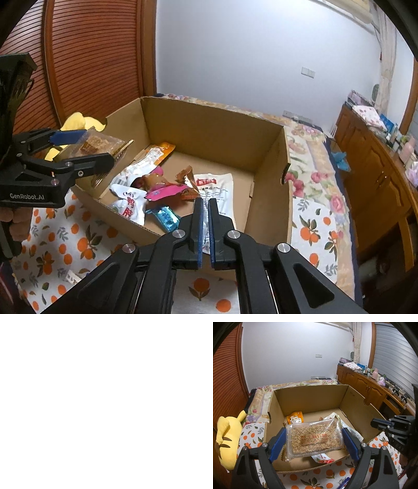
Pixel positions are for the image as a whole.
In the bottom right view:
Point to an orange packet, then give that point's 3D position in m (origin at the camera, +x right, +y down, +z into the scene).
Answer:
[295,418], at (-0.070, 0.043, 0.281)

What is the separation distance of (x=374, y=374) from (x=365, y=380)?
12.22 inches

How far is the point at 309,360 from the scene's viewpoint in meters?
1.696

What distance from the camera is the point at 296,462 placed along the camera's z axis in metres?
0.181

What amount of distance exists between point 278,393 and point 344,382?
1980 mm

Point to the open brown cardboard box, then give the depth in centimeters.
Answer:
[310, 398], 30.2 centimeters

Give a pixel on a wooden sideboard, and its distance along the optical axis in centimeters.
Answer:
(366, 387), 123.8 centimeters

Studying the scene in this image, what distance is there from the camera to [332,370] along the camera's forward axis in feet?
6.762

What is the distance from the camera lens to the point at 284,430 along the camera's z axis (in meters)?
0.101

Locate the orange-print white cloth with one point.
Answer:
(325, 477)

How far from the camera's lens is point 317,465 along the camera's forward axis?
0.584 feet

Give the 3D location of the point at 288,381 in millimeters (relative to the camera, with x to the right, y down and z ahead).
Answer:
(-681, -665, 1909)

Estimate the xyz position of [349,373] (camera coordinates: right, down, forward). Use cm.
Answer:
(83.2, -80.2, 161.7)

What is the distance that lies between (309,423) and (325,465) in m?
0.070

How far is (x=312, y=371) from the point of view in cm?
193.0

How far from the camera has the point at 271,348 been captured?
47.02 inches

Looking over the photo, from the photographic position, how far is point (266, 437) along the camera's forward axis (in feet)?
0.378

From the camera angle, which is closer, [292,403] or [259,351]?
[292,403]

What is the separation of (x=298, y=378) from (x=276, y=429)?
196.0cm

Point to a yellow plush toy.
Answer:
[226,437]

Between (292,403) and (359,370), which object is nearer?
(292,403)

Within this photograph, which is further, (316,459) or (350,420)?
(350,420)
